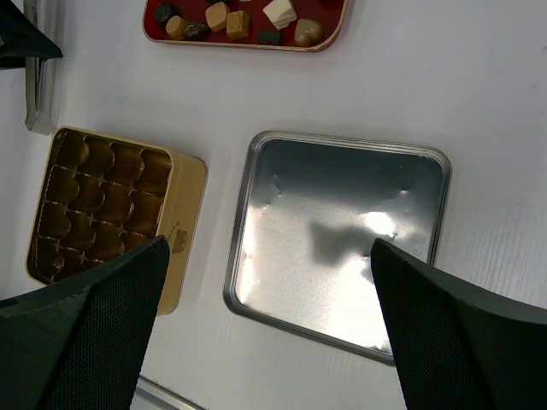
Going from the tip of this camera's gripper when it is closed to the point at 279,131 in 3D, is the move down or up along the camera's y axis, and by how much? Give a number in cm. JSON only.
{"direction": "up", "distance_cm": 9.0}

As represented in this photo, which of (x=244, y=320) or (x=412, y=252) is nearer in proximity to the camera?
(x=412, y=252)

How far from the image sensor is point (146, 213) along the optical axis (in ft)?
1.098

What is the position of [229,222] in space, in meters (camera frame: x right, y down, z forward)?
(-0.048, 0.019, 0.352)

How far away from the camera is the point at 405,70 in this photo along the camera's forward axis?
0.294 m

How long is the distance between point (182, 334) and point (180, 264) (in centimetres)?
8.0

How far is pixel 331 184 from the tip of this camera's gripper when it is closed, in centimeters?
17.7

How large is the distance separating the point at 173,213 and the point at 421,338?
0.887ft

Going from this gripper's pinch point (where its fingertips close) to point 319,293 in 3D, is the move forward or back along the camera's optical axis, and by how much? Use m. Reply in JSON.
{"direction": "forward", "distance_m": 0.163}

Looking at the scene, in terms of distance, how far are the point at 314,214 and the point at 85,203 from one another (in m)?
0.250

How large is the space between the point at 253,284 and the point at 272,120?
166mm

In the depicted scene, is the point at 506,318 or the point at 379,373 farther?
the point at 379,373

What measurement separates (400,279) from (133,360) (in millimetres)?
96

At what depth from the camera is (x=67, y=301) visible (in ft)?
0.256

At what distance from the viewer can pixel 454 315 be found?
0.082 m

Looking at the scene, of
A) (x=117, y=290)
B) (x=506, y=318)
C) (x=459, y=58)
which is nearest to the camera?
(x=506, y=318)

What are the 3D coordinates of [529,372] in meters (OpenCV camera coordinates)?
(0.045, 0.030, 0.059)

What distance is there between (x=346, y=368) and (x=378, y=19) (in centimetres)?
32.0

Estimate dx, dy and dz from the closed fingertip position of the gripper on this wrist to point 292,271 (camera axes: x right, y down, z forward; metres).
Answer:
(0.020, 0.046, 0.173)

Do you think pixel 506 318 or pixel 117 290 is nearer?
pixel 506 318

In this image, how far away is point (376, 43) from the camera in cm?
30.5

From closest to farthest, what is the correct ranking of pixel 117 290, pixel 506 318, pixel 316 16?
pixel 506 318, pixel 117 290, pixel 316 16

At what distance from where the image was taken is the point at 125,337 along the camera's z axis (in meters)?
0.107

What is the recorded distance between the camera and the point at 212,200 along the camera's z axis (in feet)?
1.185

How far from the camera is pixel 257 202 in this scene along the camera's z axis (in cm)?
34.1

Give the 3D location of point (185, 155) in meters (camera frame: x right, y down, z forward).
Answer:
(-0.092, -0.051, 0.346)

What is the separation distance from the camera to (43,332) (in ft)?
0.228
